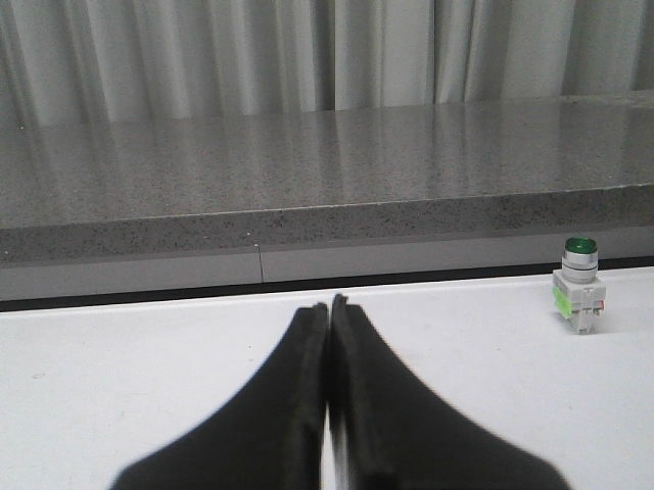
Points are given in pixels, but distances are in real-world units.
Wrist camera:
From point <309, 109> to point <227, 59> it is 19.9 cm.
When point <252, 378> and point <309, 109> are compared by distance to the camera, the closer is point <252, 378>.
From point <539, 86> to point <547, 62> it is 5.1 cm.
In camera coordinates, point <227, 59> has a depth of 105.7 cm.
